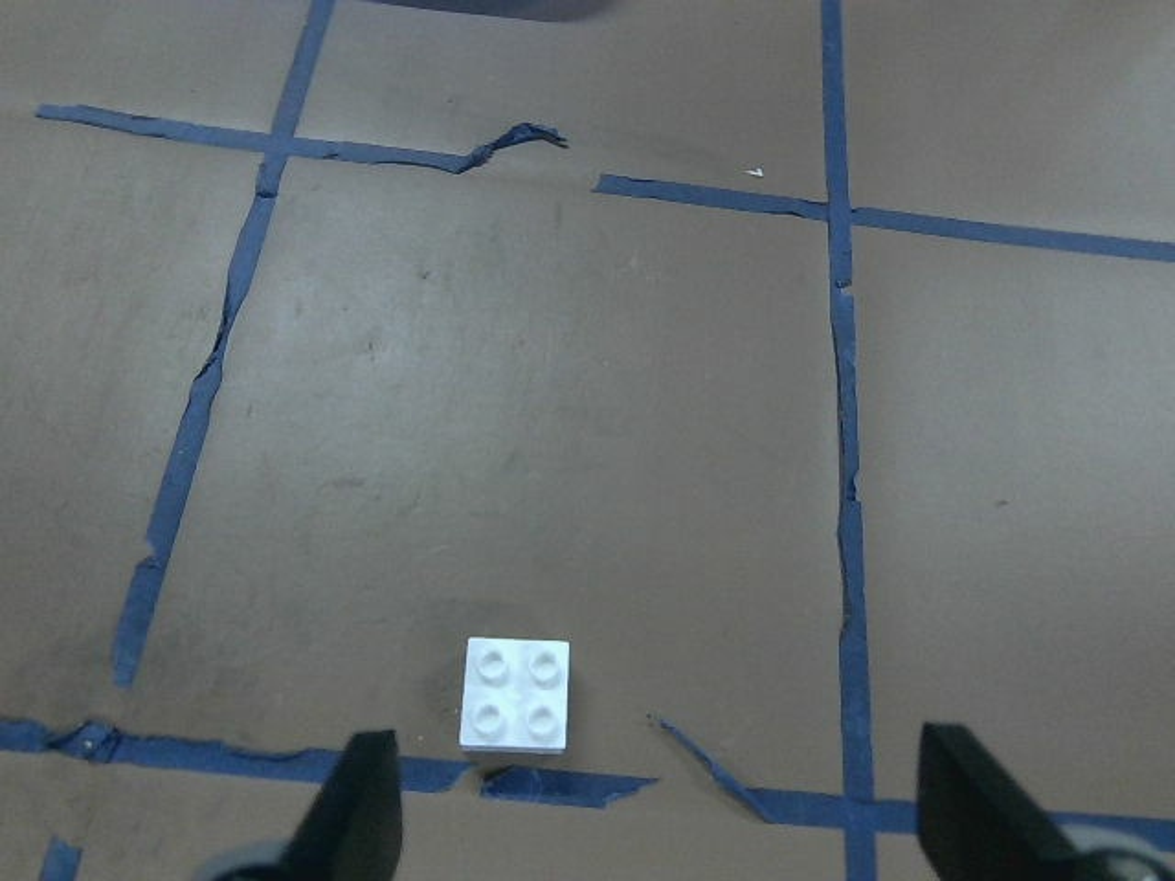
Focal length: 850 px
[request] Measured side to side, is the white block at pixel (516,678) larger than 2cm? (Y/N)
[reply] Y
[request] how far away is the white block at pixel (516,678) from the camera in this shot
I need it in centimetres. Leave out the unit.
[reply] 26.1
